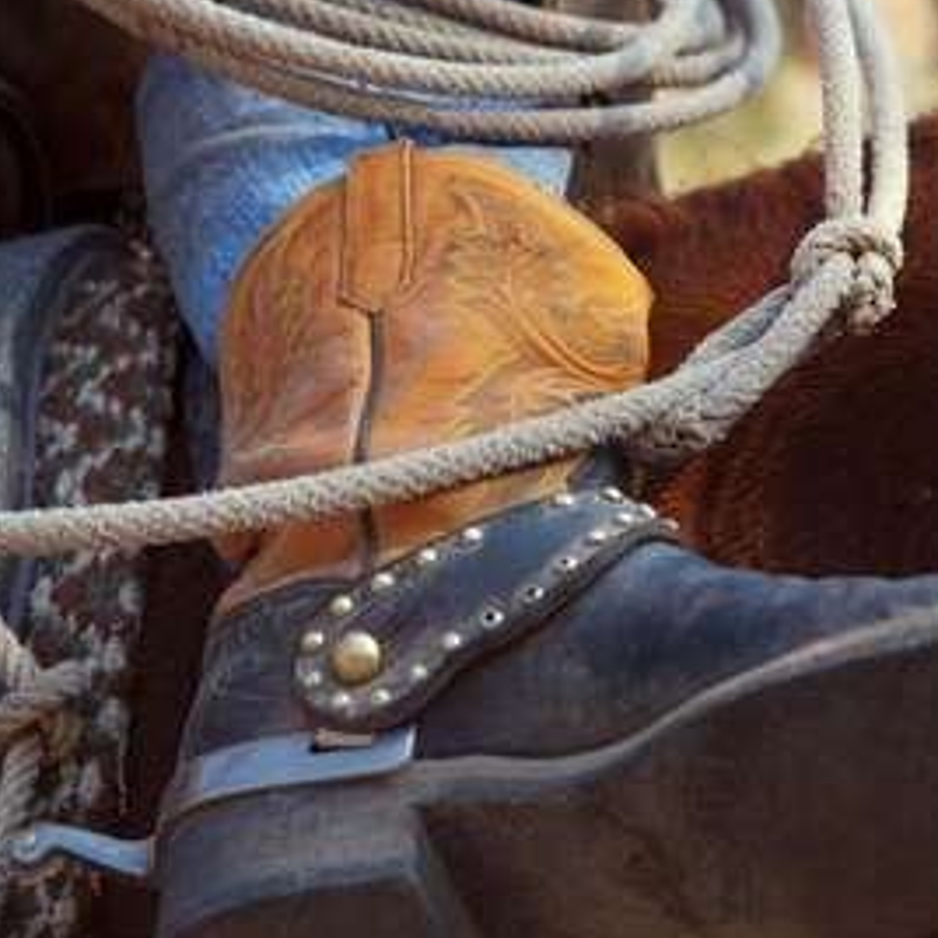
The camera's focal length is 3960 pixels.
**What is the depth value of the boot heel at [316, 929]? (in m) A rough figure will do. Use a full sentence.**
The estimated depth of the boot heel at [316, 929] from the camera is 0.97 metres.

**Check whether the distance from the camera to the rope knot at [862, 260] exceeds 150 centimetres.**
no

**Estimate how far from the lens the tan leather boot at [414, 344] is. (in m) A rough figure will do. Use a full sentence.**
Seen from the camera, the tan leather boot at [414, 344] lies at a depth of 1.05 metres.

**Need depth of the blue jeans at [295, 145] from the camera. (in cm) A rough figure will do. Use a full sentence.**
The blue jeans at [295, 145] has a depth from the camera of 117 centimetres.

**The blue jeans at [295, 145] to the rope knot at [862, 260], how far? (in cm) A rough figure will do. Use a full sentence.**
The 3D distance between the blue jeans at [295, 145] and the rope knot at [862, 260] comes to 19 centimetres.

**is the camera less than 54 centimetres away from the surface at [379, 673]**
no

